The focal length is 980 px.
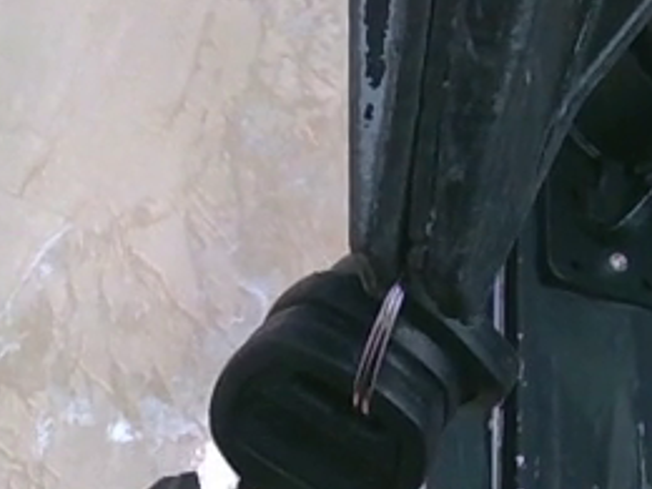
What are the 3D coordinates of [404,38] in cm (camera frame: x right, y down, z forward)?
(0.7, -1.8, 8.6)

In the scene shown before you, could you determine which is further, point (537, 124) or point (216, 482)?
point (216, 482)

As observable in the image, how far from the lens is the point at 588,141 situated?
480 mm

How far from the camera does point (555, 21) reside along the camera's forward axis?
3.64 inches

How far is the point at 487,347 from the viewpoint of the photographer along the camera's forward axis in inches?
4.20

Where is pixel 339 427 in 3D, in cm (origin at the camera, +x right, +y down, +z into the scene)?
(0.2, 2.0, 10.7)

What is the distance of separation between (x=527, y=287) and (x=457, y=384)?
0.349 metres

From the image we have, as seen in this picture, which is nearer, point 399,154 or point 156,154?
point 399,154

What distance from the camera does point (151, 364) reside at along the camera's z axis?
1.199ft

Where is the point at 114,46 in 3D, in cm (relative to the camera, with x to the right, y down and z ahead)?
(-9.0, -8.3, 42.7)

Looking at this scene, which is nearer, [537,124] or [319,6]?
[537,124]

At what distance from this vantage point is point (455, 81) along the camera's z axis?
0.086 metres

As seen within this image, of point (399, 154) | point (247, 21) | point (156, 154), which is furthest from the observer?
point (247, 21)

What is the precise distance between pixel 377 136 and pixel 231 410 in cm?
3.9

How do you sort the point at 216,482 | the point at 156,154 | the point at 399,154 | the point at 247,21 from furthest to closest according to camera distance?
the point at 247,21 > the point at 156,154 > the point at 216,482 > the point at 399,154

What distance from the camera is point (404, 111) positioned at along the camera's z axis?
89mm

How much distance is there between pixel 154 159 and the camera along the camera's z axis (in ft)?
1.341

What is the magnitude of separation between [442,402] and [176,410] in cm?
26.8

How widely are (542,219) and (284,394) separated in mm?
371

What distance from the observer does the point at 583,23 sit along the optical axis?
0.106 meters

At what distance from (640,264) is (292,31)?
20.0 cm

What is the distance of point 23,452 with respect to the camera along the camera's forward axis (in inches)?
13.08
